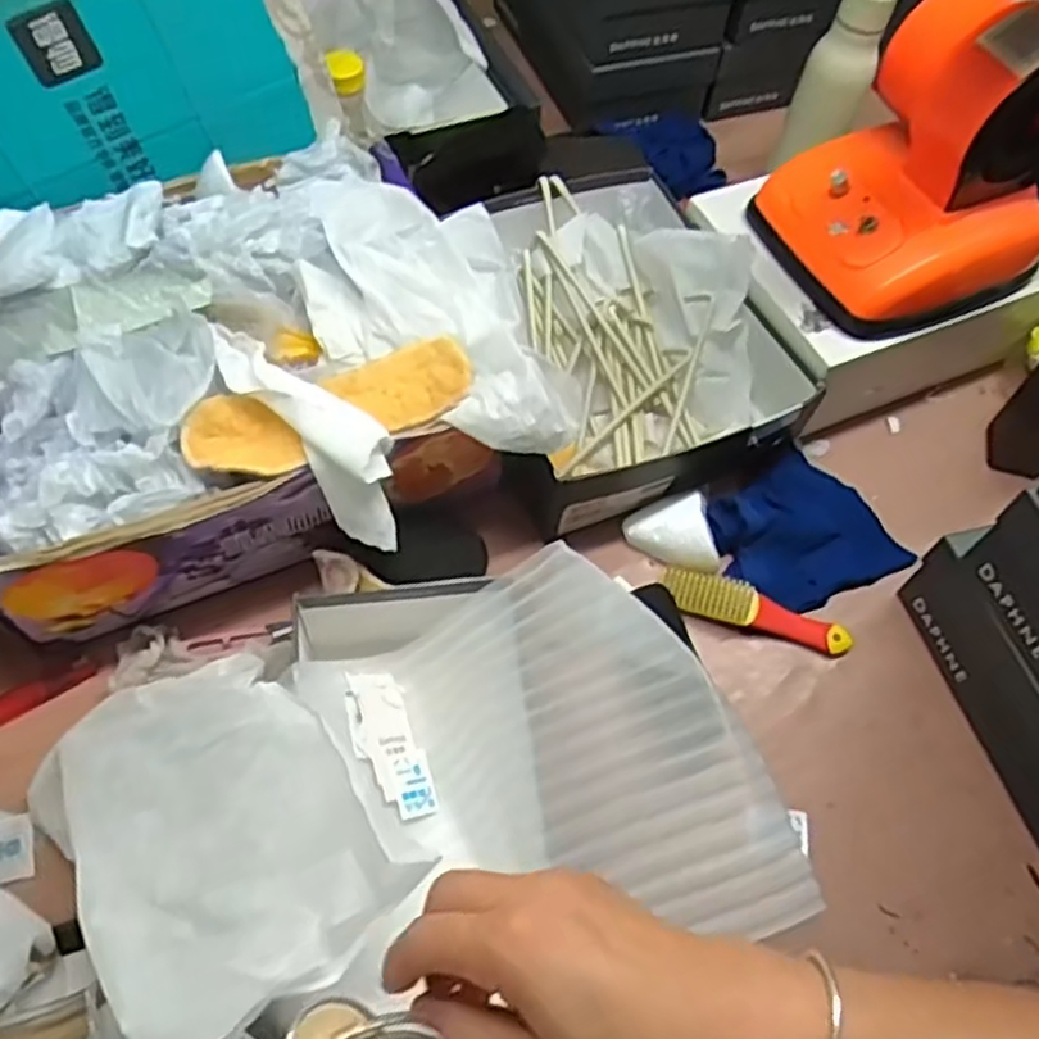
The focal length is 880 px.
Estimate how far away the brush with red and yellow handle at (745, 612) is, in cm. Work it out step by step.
Opposite edges: (660, 581), (852, 638)
Actual size ~ 16.4 cm
Apparent size = sqrt((852 - 660)**2 + (638 - 581)**2) = 200 px
Depth = focal length * actual size / apparent size = 880 * 16.4 / 200 = 72.2 cm
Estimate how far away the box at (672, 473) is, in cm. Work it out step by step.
Opposite edges: (626, 171), (626, 513)
Actual size ~ 31.4 cm
Apparent size = 513 - 171 = 342 px
Depth = focal length * actual size / apparent size = 880 * 31.4 / 342 = 80.8 cm
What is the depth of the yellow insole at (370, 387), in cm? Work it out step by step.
Opposite edges: (180, 451), (473, 374)
Actual size ~ 21.5 cm
Apparent size = sqrt((473 - 180)**2 + (451 - 374)**2) = 303 px
Depth = focal length * actual size / apparent size = 880 * 21.5 / 303 = 62.4 cm
